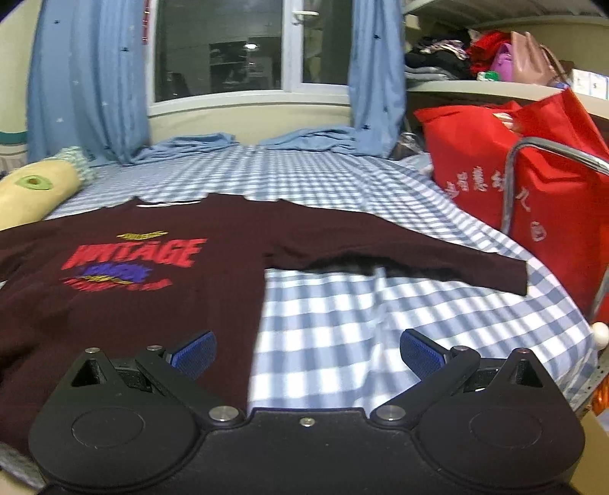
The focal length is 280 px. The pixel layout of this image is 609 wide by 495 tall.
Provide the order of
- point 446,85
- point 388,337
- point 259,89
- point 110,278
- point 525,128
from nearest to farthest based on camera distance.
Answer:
point 388,337 < point 110,278 < point 525,128 < point 446,85 < point 259,89

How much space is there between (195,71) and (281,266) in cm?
156.2

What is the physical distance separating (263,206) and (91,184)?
92.5cm

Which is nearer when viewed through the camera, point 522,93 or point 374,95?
point 522,93

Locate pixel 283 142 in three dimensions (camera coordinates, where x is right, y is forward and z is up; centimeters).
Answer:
(-12.9, 137.0, 61.6)

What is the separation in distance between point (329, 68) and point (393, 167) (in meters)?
0.901

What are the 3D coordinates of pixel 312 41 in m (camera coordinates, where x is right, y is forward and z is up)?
(0.021, 1.266, 1.265)

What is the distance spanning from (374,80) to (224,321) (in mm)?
1325

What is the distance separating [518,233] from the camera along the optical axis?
0.438m

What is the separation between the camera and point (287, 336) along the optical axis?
281 millimetres

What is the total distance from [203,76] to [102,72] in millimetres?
607

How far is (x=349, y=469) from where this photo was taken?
0.132 feet

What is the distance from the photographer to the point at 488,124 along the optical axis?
1.510 ft

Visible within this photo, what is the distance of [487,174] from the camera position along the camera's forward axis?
1.563ft

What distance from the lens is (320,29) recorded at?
1.229m

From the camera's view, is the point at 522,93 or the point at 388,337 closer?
the point at 388,337

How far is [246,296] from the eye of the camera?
0.325 m

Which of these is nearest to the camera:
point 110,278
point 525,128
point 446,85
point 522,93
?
point 110,278

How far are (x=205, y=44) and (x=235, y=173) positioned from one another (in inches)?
43.04

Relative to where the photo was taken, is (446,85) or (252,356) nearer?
(252,356)

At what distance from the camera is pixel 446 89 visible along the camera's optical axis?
90.7cm

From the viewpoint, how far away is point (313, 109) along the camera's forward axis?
1.408 metres

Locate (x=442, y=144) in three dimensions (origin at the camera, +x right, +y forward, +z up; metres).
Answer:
(0.332, 0.610, 0.296)
